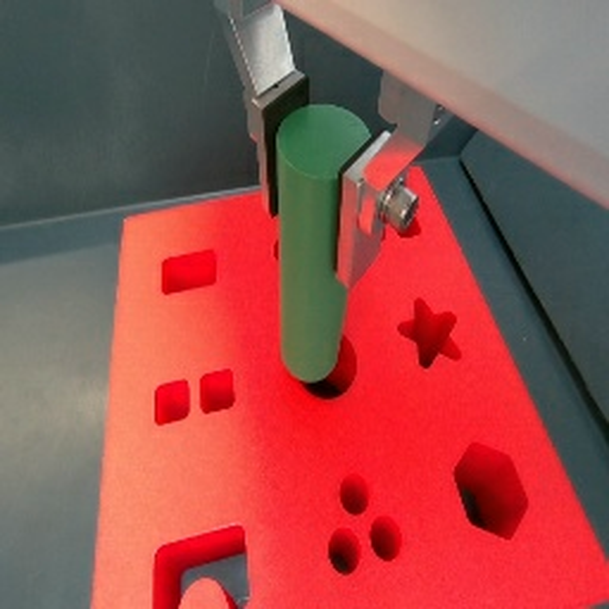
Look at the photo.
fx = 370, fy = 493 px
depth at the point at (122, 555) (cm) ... 17
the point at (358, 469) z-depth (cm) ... 19
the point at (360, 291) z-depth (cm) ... 24
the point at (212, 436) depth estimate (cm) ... 19
